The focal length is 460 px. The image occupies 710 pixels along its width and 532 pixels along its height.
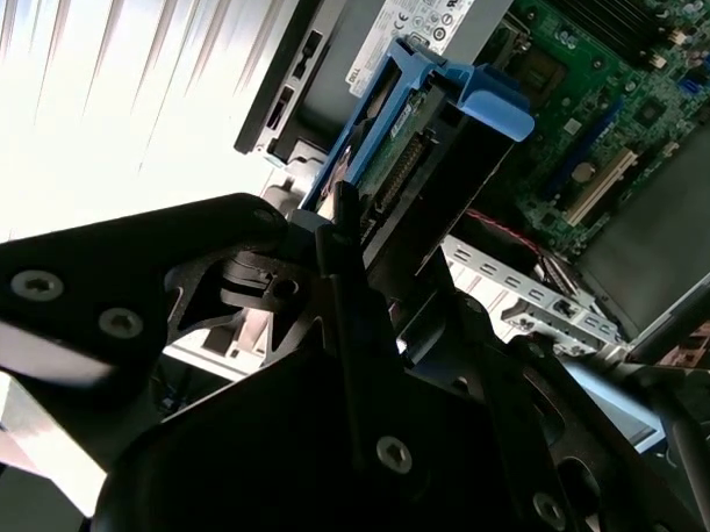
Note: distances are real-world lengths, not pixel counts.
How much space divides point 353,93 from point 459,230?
114mm

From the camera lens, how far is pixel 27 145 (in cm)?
44.9

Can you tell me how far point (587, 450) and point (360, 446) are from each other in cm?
6.3

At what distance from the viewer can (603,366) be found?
1.930 feet

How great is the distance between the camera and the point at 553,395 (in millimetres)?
111

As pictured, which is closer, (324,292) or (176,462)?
(176,462)

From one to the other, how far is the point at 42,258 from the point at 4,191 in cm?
51.9

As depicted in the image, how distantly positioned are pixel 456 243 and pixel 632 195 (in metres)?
0.264

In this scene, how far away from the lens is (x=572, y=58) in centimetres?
39.3

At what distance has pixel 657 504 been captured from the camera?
9.0cm

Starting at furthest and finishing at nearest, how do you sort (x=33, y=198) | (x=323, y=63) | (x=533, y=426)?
(x=33, y=198), (x=323, y=63), (x=533, y=426)

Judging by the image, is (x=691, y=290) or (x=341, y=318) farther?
(x=691, y=290)

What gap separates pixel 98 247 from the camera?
78mm

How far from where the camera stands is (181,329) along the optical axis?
95 mm

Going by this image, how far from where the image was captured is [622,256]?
1.457 feet

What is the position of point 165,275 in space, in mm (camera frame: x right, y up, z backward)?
(-34, -2, -81)

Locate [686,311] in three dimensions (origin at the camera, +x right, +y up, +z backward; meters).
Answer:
(0.264, -0.037, -0.364)

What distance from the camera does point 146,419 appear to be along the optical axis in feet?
0.226

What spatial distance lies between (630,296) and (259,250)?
41.6cm

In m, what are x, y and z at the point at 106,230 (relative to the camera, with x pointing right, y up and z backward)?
(-0.045, 0.006, -0.082)

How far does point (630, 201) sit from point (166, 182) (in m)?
0.471

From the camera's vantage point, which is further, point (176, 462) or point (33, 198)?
point (33, 198)

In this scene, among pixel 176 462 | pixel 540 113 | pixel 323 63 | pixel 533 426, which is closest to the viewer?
pixel 176 462
